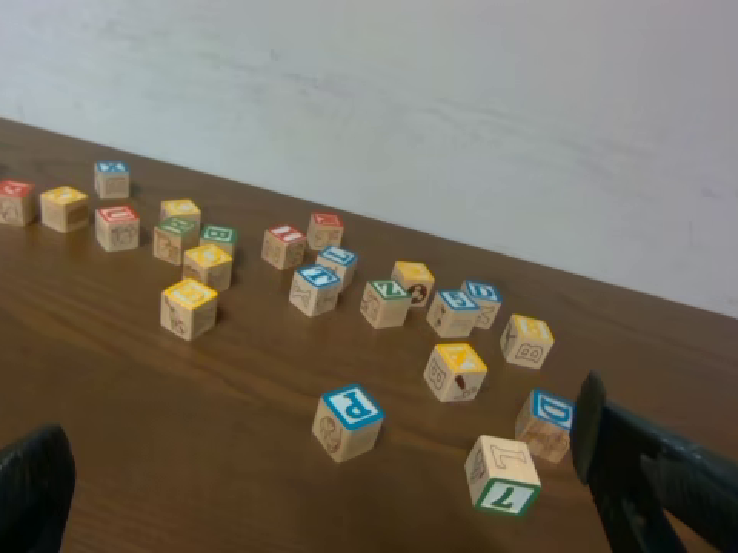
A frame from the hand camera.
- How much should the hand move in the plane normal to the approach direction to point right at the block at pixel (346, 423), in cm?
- Shift 1.8 centimetres to the right and 12.4 centimetres down.
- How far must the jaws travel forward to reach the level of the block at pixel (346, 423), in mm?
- 152 millimetres or so.
